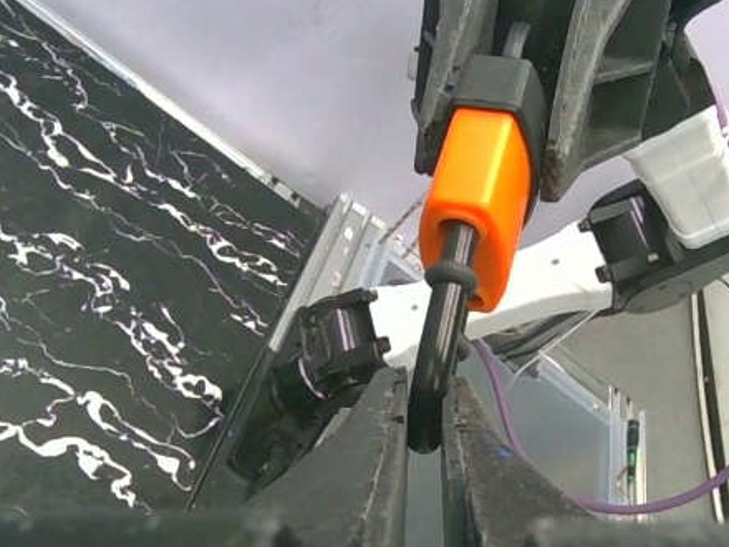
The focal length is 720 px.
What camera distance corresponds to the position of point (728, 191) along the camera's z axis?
0.428 m

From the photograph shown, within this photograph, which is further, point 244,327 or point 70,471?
point 244,327

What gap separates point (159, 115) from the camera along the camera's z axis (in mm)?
789

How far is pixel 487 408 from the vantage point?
2.812ft

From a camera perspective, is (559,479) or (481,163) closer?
(481,163)

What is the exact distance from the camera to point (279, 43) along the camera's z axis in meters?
0.772

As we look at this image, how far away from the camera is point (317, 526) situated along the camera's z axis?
2.83 inches

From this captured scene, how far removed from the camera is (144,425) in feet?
1.967

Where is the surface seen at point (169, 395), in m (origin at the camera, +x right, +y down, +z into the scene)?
(-0.164, 0.104, 0.626)

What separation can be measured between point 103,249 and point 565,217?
1.662 feet

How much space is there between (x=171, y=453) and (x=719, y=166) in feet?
1.529

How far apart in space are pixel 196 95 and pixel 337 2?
0.203 metres

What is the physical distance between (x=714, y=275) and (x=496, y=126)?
1.436 ft

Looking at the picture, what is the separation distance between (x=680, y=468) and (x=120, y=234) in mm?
2353

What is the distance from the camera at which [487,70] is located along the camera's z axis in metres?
0.159

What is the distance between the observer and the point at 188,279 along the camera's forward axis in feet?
2.296

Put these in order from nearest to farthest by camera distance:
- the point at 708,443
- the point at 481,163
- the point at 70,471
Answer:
the point at 481,163
the point at 70,471
the point at 708,443

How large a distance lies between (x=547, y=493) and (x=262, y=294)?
2.220 ft

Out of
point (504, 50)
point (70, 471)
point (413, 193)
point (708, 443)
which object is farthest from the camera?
point (708, 443)

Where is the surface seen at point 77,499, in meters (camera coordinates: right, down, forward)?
(-0.209, 0.166, 0.538)

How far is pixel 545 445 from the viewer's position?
0.896 meters

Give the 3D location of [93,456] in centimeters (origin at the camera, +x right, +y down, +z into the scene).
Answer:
(-20.5, 14.0, 56.2)

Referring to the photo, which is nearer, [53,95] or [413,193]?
[53,95]
